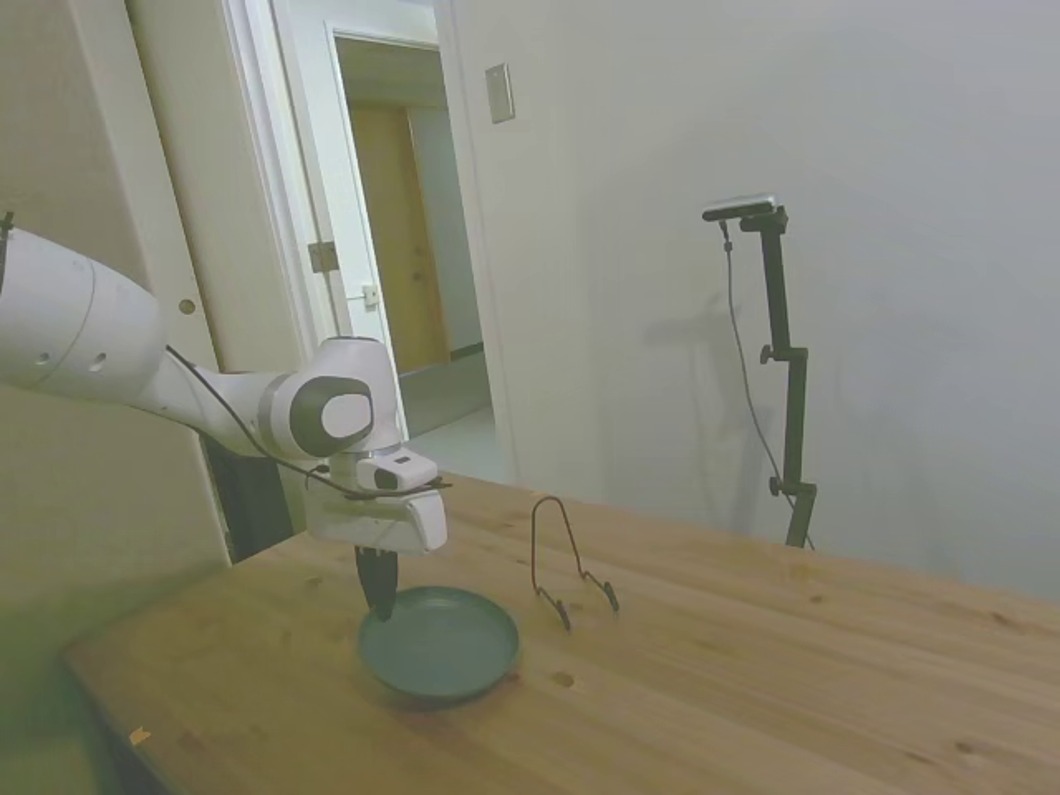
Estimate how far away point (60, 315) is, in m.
0.447
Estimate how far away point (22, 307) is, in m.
0.429
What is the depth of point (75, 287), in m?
0.456
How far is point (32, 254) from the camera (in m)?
0.439
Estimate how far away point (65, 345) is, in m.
0.454
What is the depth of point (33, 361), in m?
0.448
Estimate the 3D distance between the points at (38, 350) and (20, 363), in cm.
1.5
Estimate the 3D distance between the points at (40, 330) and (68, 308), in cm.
2.2
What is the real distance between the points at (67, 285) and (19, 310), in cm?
3.5
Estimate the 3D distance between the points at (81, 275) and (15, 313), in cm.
5.2
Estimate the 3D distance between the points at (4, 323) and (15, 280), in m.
0.029
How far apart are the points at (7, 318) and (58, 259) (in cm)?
5.6
